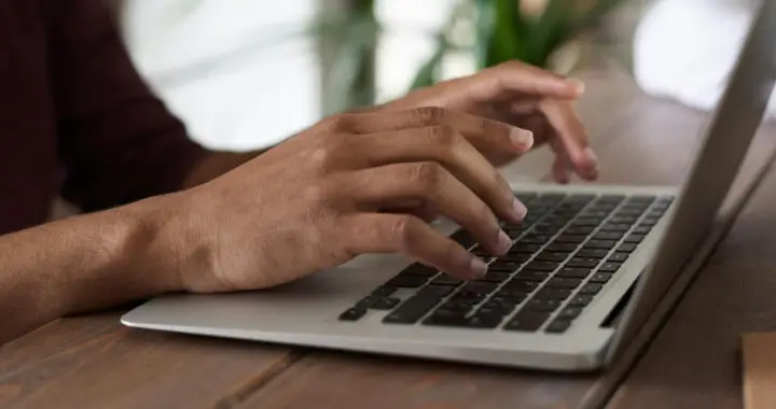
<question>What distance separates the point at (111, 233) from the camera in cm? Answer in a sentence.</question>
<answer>I'd estimate 93.3 cm.</answer>
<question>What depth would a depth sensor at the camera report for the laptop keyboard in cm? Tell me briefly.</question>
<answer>Around 91.0 cm.</answer>
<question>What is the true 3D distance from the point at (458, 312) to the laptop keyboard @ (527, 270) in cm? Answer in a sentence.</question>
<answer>They're about 9.3 cm apart.</answer>
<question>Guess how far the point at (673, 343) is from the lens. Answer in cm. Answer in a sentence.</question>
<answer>That's 82.4 cm.</answer>
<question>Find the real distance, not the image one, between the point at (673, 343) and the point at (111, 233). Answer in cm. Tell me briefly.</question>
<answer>About 32.6 cm apart.</answer>
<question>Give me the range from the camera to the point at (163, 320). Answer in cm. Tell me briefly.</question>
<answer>About 87.1 cm.</answer>
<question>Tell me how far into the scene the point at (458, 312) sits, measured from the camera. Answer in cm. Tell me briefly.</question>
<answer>Approximately 82.9 cm.</answer>
